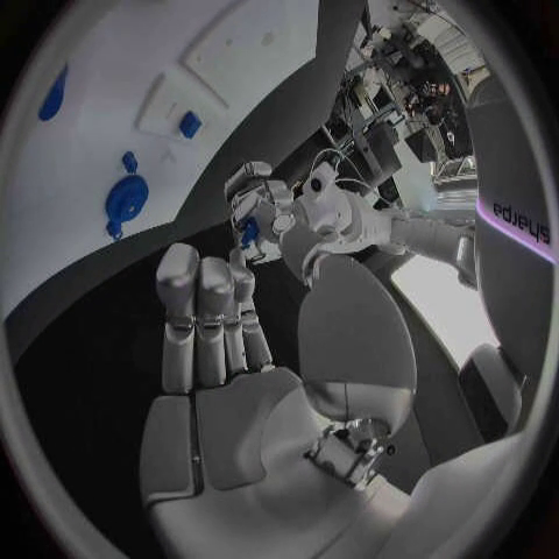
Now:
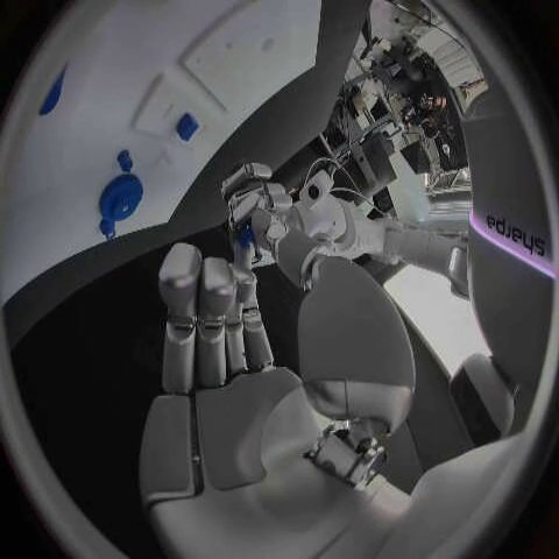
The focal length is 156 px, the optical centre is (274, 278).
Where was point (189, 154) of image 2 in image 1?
[193, 151]
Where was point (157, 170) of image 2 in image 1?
[162, 169]
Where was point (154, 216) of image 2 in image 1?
[160, 215]
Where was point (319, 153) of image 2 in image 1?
[323, 144]
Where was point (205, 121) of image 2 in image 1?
[208, 118]
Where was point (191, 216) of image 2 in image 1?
[197, 213]
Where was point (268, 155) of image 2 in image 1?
[271, 149]
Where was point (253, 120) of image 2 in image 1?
[255, 115]
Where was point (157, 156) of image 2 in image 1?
[162, 156]
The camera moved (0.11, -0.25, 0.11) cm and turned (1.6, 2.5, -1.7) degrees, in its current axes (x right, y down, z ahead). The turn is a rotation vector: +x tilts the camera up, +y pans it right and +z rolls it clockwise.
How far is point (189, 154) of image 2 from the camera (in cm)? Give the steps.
In image 1: (193, 151)
Lens distortion: too large to triangulate
Depth ~ 18.9 cm
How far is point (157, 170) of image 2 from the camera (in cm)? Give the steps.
In image 1: (162, 169)
Lens distortion: too large to triangulate
Depth ~ 16.1 cm
